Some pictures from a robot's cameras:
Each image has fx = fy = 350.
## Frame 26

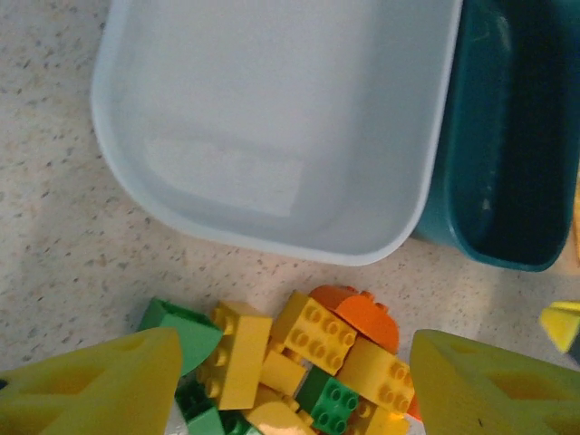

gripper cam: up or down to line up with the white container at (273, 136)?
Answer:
up
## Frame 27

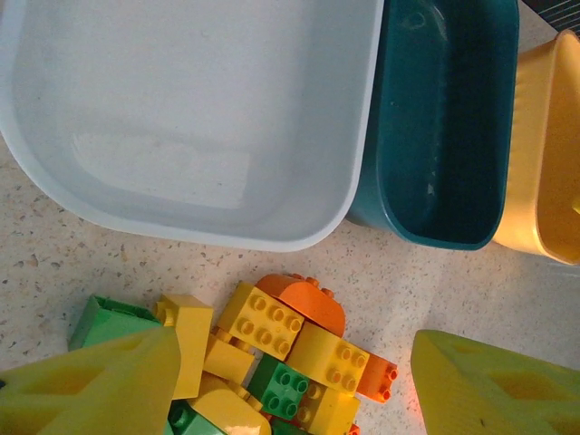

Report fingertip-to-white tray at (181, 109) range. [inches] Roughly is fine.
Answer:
6 inches
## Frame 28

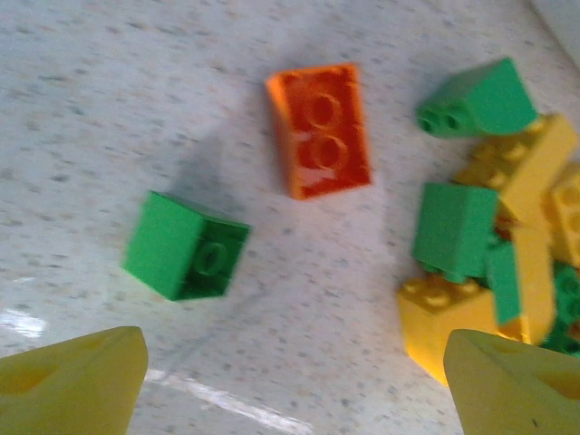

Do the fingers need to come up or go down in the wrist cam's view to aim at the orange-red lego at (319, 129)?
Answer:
up
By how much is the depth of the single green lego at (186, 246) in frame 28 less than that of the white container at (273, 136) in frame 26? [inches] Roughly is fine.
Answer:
4 inches
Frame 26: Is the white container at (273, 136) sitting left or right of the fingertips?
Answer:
left
